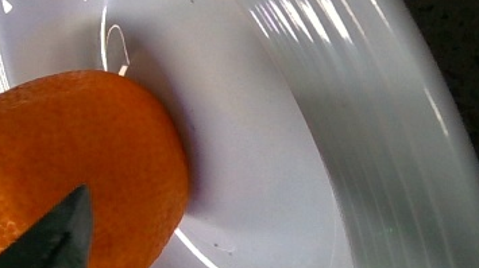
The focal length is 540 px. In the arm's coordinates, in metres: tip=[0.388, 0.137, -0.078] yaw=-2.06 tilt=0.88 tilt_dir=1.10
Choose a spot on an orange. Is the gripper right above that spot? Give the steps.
Orange: pixel (58, 132)
Spot straight below the gripper: (350, 143)
Offset right in the picture: about -0.063 m
Offset up in the picture: about -0.015 m (as if seen from straight overhead; perspective puts the point's pixel above the landing spot)
Picture right, in the arm's axes = (cos(yaw), sin(yaw)) = (cos(-2.06), sin(-2.06)) = (-0.470, -0.883)
Picture up, in the arm's axes = (-sin(yaw), cos(yaw)) = (0.883, -0.470)
Move = offset right * picture right + offset up * picture up = -0.063 * (-0.470, -0.883) + (-0.015) * (0.883, -0.470) = (0.016, 0.063) m
Target = tip + move = (0.388, 0.137) + (0.016, 0.063) = (0.404, 0.200) m
Length of the move = sqrt(0.016^2 + 0.063^2) = 0.065 m
Lined up (within 0.02 m)? 0.065 >= 0.02, so no
